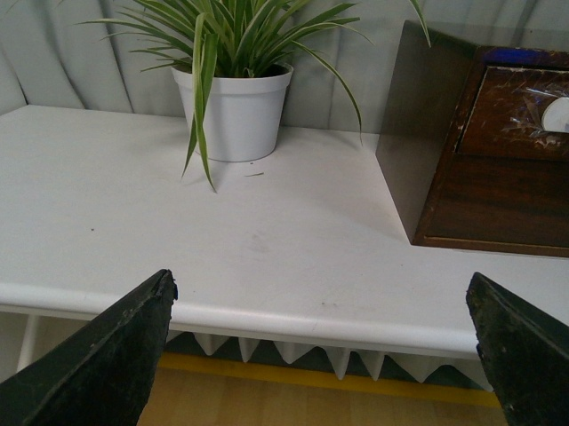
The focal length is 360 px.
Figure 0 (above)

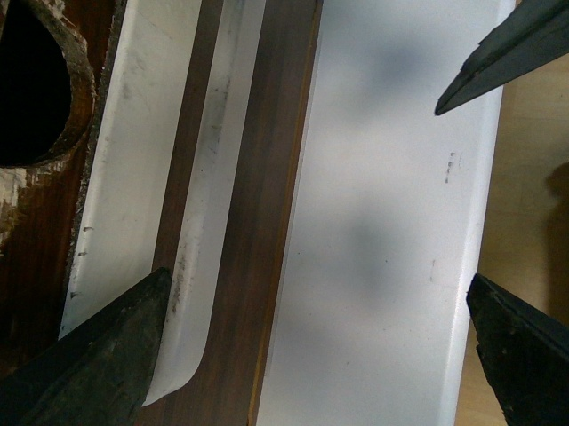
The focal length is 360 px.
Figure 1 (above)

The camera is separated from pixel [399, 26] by 249 millimeters.
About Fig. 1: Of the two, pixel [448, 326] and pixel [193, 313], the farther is pixel [448, 326].
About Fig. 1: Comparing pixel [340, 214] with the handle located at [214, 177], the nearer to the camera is the handle located at [214, 177].
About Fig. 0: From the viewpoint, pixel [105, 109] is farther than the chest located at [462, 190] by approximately 378 millimeters.
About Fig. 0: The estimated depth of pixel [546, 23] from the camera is 562 millimeters.
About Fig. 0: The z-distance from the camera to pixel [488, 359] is 89 millimeters.
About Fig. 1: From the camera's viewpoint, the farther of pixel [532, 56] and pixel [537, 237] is pixel [537, 237].
